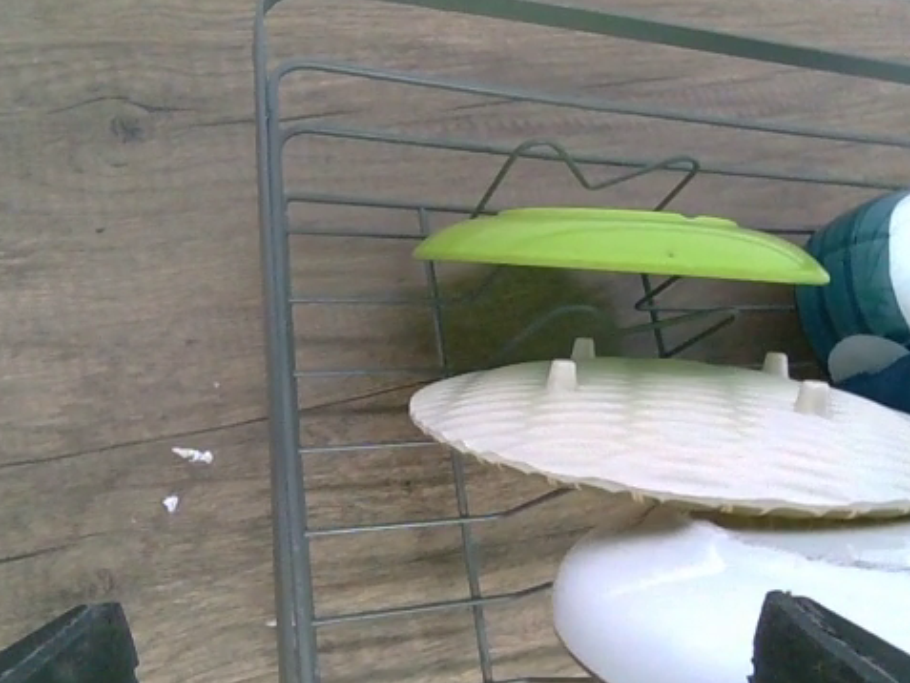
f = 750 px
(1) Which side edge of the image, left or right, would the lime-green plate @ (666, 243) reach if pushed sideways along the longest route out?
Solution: left
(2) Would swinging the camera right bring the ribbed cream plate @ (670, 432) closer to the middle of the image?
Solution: yes
